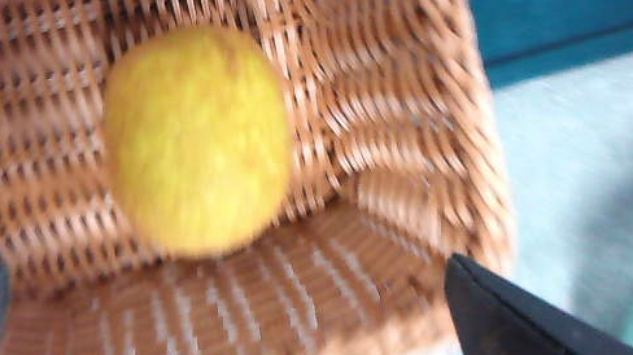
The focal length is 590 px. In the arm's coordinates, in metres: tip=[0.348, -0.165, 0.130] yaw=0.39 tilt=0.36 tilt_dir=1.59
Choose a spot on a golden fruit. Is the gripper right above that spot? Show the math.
Golden fruit: pixel (199, 139)
Spot straight below the gripper: (212, 231)
Gap right in the image ≈ -0.004 m
Gap up in the image ≈ 0.028 m
Image right, in the arm's axes = (cos(yaw), sin(yaw)) = (cos(0.39), sin(0.39)) = (0.925, 0.380)
Image up, in the arm's axes = (-sin(yaw), cos(yaw)) = (-0.380, 0.925)
Move = gap right · image right + gap up · image up = -0.004 · (0.925, 0.380) + 0.028 · (-0.380, 0.925) = (-0.014, 0.024) m
Target = tip + move = (0.348, -0.165) + (-0.014, 0.024) = (0.334, -0.141) m
Length of the move = √((-0.014)² + 0.024²) = 0.028 m
Lined up (within 0.02 m)? 0.028 ≥ 0.02, so no
